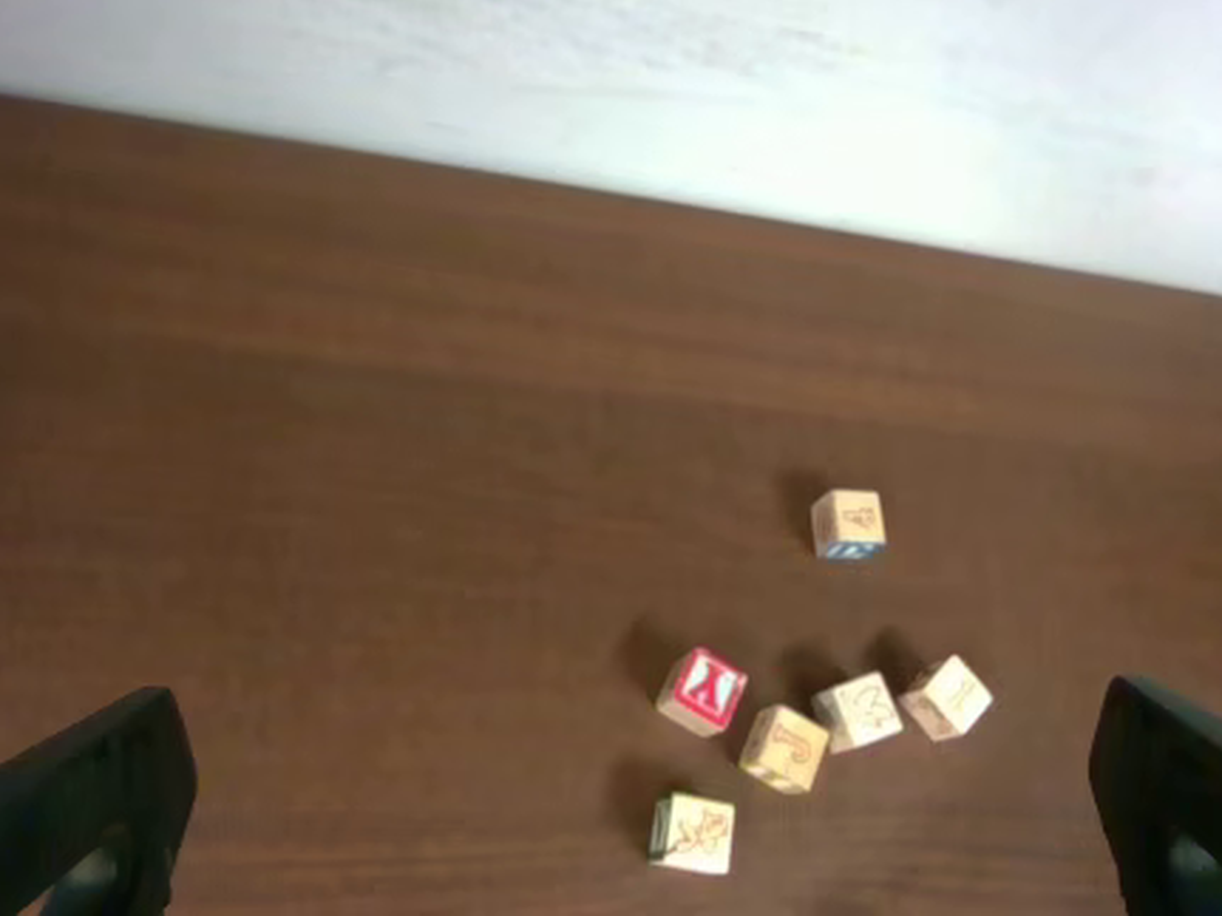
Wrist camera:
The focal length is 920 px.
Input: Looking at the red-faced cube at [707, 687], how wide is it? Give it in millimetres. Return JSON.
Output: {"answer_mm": 36}
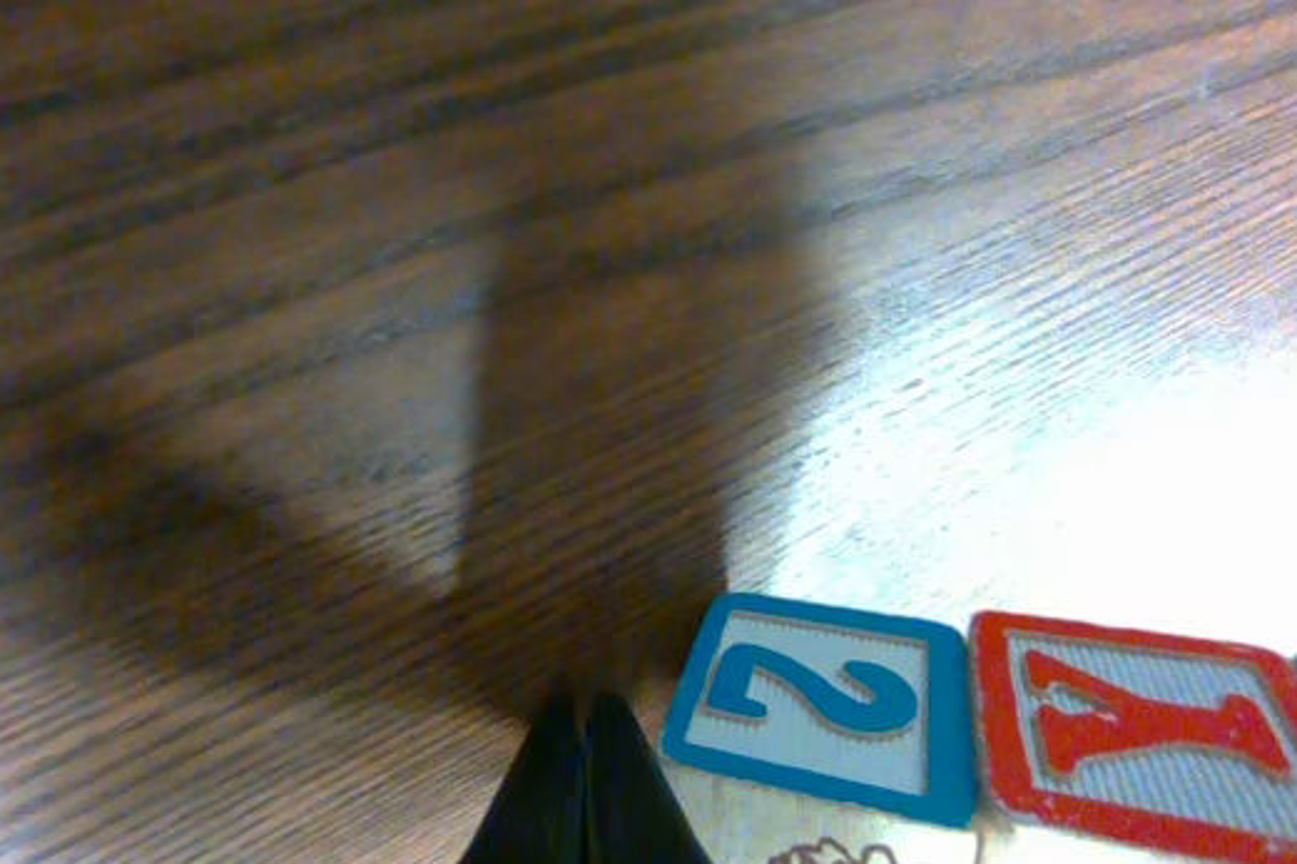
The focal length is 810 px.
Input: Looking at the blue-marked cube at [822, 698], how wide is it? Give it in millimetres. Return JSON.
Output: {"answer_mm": 29}
